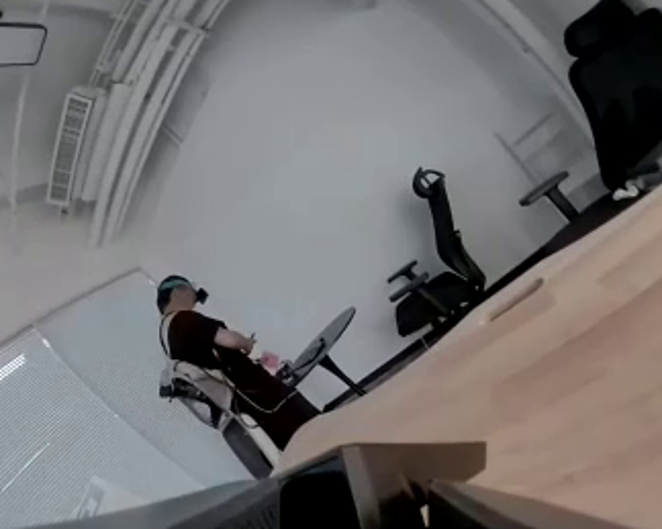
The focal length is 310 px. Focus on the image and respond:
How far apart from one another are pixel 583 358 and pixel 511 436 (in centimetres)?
10.9

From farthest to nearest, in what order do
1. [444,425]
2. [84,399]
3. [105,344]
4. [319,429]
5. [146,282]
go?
[146,282] > [105,344] > [84,399] > [319,429] > [444,425]

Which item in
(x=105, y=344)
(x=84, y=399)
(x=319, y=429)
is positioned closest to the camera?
(x=319, y=429)

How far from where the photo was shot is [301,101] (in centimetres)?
206.1

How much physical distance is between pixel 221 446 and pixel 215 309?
1.202 m

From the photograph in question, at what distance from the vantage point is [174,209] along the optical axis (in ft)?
8.495

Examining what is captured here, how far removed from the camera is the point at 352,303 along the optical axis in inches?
90.15

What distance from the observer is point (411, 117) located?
1877mm

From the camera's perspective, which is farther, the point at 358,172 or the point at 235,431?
the point at 358,172

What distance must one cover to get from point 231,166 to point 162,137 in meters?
0.775

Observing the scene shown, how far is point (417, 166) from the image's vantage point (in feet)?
6.376

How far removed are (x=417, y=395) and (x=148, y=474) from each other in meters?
2.061

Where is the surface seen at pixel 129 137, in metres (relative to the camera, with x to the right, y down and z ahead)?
(-1.474, -0.988, 2.095)

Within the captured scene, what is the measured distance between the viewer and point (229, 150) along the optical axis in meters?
2.309

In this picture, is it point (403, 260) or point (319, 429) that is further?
point (403, 260)

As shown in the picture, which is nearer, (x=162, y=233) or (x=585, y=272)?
(x=585, y=272)

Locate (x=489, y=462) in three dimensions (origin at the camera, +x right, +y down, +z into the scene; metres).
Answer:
(0.155, 0.187, 0.237)

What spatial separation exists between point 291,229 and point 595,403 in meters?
2.203

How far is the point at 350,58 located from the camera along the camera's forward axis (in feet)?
6.208

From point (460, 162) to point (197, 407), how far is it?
2077mm

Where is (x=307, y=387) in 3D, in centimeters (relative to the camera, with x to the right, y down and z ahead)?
(-21.5, 106.3, 255.1)

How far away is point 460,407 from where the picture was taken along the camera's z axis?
1.130 ft

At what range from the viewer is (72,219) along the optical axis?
7.948ft
